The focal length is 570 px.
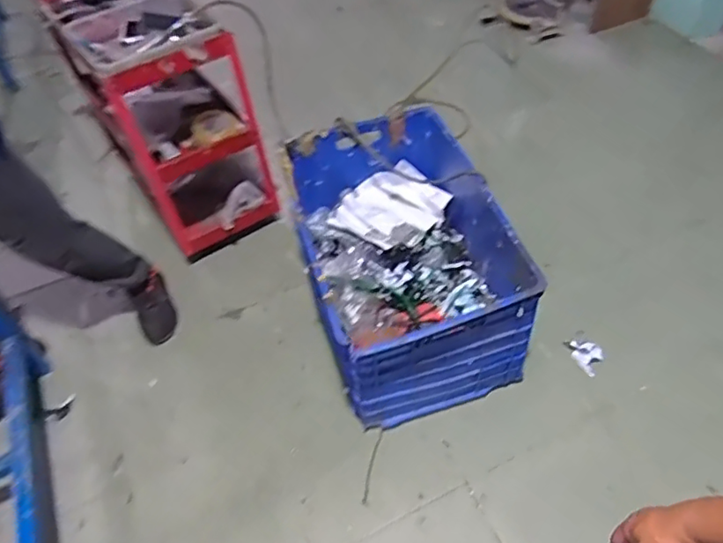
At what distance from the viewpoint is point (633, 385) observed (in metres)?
1.584

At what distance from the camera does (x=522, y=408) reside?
1.561 metres

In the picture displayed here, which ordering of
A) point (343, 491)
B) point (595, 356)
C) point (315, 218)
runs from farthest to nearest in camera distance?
point (315, 218) → point (595, 356) → point (343, 491)

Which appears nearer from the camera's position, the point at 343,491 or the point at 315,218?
the point at 343,491

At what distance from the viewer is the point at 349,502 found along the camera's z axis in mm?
1439

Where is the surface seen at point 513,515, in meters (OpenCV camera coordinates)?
(0.383, 0.612, 1.412)

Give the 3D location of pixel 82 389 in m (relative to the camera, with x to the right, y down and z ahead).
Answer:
(-0.806, 0.342, 1.736)

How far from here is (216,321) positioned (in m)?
1.856

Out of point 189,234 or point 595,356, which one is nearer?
point 595,356

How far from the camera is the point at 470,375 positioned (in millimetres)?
1505

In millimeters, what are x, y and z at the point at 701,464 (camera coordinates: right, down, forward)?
(920, 524, 1481)

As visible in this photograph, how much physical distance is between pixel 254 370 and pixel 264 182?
2.154ft

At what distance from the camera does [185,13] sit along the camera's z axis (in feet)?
5.425

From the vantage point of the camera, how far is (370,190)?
6.298ft

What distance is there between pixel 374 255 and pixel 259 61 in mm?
844

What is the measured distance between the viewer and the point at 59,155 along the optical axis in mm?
2291

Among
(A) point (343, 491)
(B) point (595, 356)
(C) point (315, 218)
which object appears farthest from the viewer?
(C) point (315, 218)

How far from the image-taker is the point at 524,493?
1.470 meters

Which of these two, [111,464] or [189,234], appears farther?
[189,234]

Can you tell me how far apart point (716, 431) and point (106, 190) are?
2245 millimetres

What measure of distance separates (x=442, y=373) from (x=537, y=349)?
1.168 ft

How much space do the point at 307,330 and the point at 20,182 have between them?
81.4 centimetres

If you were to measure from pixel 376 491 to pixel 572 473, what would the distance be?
1.761ft
